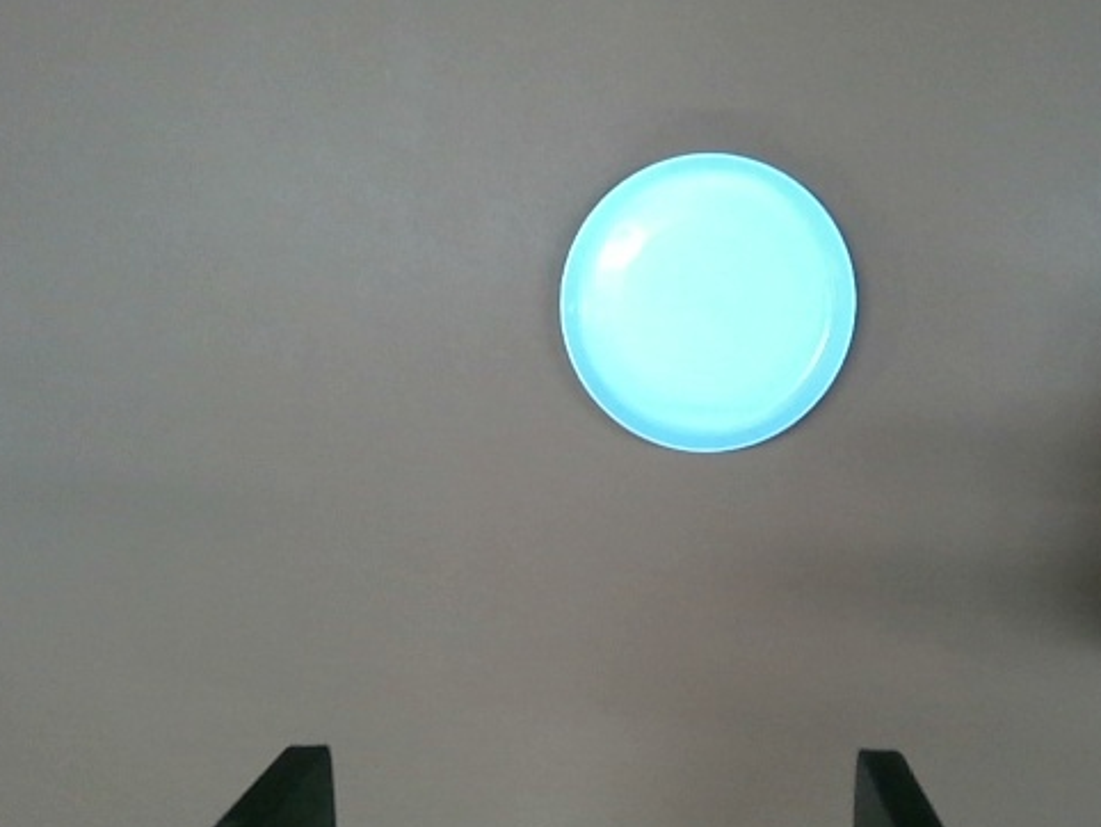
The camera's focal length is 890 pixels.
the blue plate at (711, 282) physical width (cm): 19
